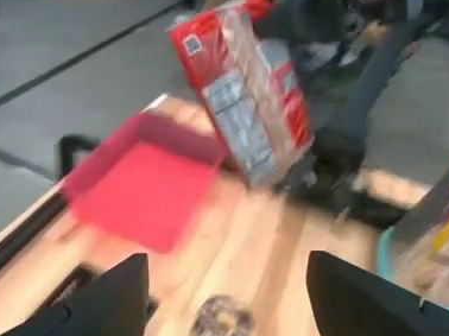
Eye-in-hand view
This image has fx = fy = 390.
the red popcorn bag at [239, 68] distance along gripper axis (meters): 0.282
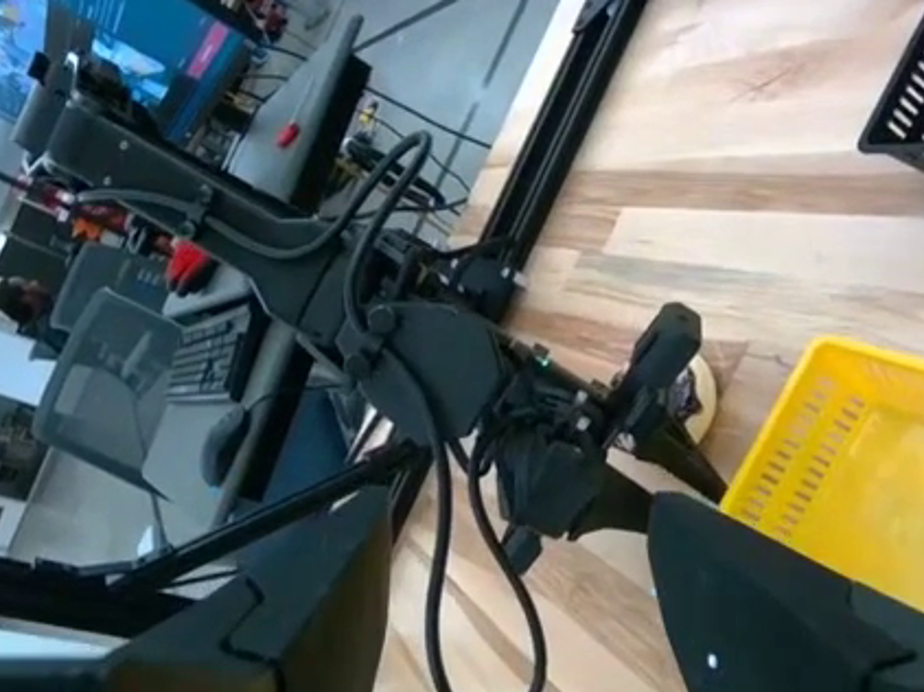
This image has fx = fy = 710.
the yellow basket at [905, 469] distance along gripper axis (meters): 0.222
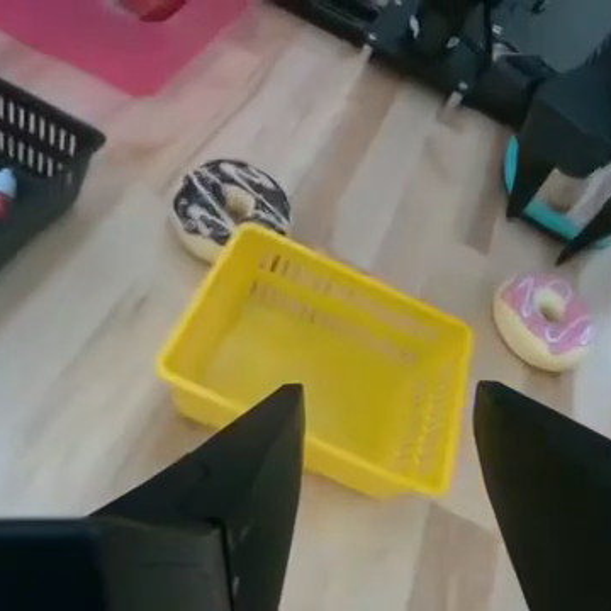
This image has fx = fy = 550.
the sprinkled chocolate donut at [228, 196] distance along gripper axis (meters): 0.283
